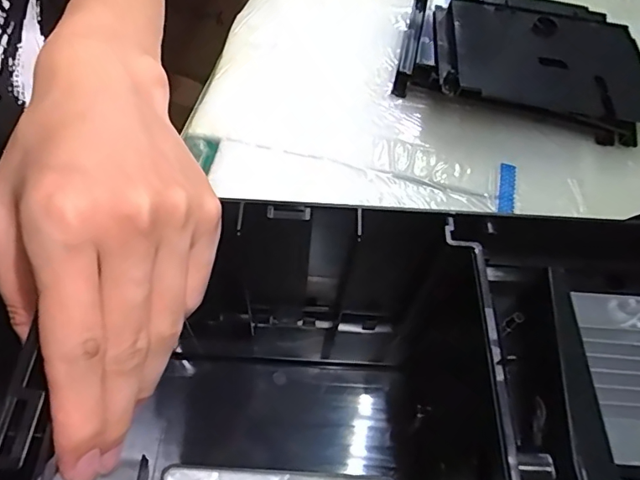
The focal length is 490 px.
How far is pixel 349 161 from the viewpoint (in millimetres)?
393

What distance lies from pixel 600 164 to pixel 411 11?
227 millimetres

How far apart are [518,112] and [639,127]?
0.295 ft

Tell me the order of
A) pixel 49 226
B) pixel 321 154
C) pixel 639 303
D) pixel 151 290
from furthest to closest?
pixel 321 154
pixel 639 303
pixel 151 290
pixel 49 226

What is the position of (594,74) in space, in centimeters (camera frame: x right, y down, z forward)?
(23.1, -14.0, 42.2)

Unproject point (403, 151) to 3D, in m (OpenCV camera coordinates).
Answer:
(0.067, -0.072, 0.403)

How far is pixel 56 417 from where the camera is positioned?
0.150 meters

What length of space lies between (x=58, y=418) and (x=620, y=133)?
1.428ft

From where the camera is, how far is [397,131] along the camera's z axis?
0.411 m

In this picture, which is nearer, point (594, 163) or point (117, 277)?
point (117, 277)

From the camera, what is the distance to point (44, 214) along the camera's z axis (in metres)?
0.145

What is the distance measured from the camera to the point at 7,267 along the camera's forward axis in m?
0.173

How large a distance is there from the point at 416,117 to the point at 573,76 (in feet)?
0.430

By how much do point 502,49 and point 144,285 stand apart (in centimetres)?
39.6

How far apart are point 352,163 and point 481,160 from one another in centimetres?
10.4

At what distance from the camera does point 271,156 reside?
403 mm

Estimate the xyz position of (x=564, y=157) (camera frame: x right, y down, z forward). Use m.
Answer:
(0.204, -0.069, 0.419)

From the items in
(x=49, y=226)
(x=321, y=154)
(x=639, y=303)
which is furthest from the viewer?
(x=321, y=154)

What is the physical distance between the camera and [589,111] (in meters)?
0.399

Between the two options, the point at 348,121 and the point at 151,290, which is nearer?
the point at 151,290

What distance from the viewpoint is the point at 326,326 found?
308 mm

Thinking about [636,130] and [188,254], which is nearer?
[188,254]

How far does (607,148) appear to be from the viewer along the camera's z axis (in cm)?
41.8
